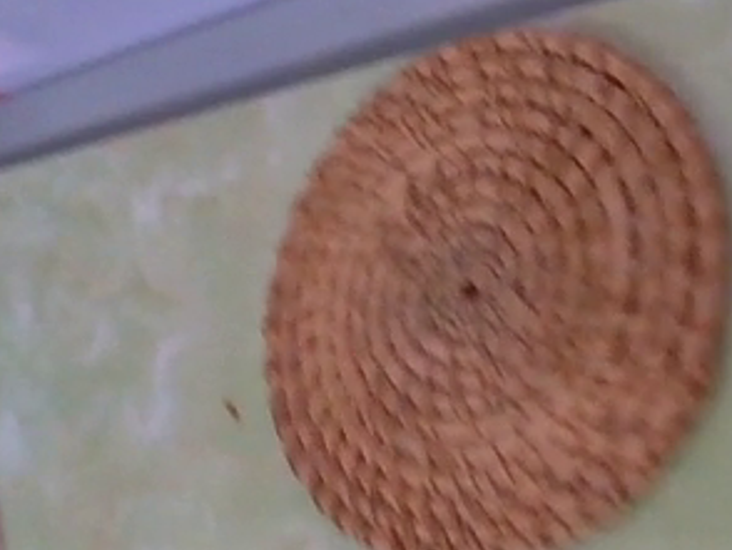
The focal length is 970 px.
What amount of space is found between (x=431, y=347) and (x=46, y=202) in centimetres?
15.8

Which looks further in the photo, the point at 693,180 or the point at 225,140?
the point at 225,140

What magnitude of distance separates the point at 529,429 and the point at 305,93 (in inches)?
4.21

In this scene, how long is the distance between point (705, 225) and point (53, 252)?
20.0cm

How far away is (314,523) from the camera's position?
20.9cm

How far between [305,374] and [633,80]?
3.64 inches

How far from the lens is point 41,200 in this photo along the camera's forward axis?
307 millimetres

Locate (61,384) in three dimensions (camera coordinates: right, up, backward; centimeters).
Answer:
(-8.4, -3.1, -28.1)

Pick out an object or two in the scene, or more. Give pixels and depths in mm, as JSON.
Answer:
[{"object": "brown coaster", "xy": [496, 294], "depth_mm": 186}]

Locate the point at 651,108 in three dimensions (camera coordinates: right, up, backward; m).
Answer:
(0.051, 0.030, -0.173)

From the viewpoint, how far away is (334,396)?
20.8 centimetres

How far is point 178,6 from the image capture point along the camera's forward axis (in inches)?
11.37

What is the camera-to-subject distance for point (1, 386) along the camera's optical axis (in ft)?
0.985

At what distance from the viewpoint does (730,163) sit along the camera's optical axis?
6.48 inches

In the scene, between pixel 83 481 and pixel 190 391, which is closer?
pixel 190 391

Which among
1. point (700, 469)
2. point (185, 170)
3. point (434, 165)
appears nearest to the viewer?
point (700, 469)

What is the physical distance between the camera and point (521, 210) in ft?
0.616

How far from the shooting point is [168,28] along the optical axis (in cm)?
29.7
